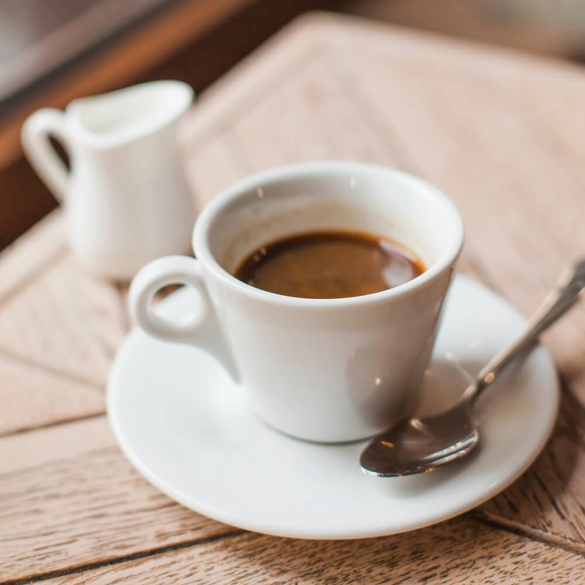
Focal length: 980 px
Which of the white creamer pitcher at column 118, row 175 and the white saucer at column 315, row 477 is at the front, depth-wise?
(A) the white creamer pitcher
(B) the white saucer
B
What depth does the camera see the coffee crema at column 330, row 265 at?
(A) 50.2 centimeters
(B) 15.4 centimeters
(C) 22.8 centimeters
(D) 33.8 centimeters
D
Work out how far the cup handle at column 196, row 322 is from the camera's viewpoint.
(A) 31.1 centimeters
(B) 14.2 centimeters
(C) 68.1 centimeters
A
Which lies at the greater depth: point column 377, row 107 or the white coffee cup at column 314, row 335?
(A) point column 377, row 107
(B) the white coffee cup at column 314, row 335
A
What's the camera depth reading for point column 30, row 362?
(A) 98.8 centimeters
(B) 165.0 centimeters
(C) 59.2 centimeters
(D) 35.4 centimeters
D
